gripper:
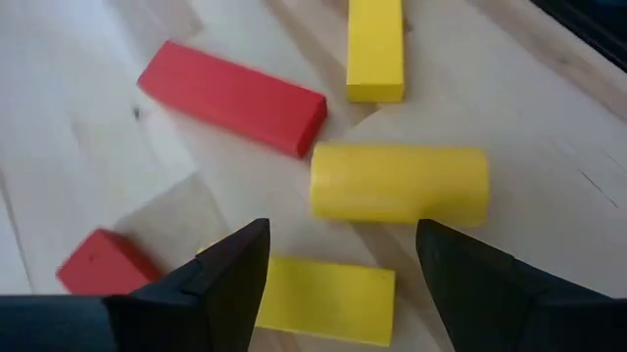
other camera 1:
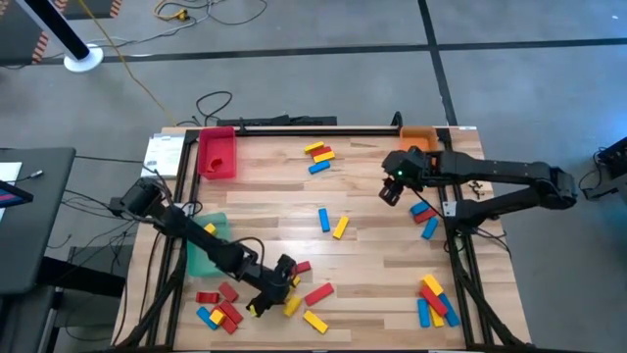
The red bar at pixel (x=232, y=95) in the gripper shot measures 3.0 cm across.
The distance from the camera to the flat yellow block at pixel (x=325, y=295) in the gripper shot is 11.2 cm.
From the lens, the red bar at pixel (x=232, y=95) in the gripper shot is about 14.3 cm away.
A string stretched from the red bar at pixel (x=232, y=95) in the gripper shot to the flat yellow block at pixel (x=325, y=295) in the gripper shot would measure 9.5 cm.
